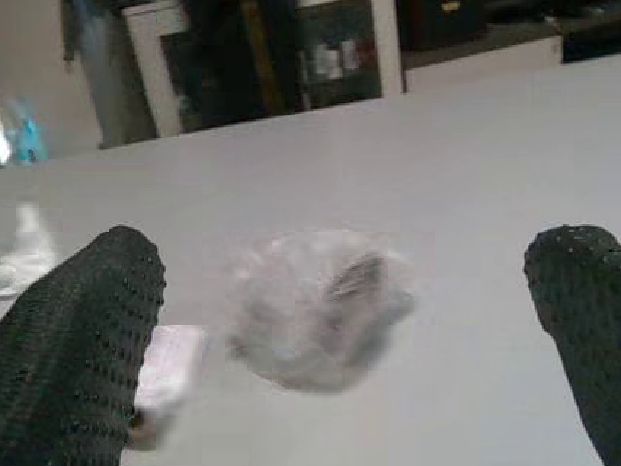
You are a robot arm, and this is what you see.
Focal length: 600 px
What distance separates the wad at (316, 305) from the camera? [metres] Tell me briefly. The wad at (316, 305) lies at roughly 0.295m from the camera.
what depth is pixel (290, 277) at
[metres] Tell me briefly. Seen from the camera, pixel (290, 277) lies at a depth of 0.315m.
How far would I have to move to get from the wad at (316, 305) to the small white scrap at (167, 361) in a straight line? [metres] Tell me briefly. The wad at (316, 305) and the small white scrap at (167, 361) sit about 0.077m from each other.
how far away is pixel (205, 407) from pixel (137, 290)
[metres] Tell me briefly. A straight line from pixel (137, 290) to pixel (205, 407) would be 0.183m long.
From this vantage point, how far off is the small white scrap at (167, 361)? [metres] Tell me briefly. The depth of the small white scrap at (167, 361) is 0.287m.
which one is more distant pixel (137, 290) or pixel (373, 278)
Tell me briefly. Comparing pixel (373, 278) and pixel (137, 290), the more distant object is pixel (373, 278).
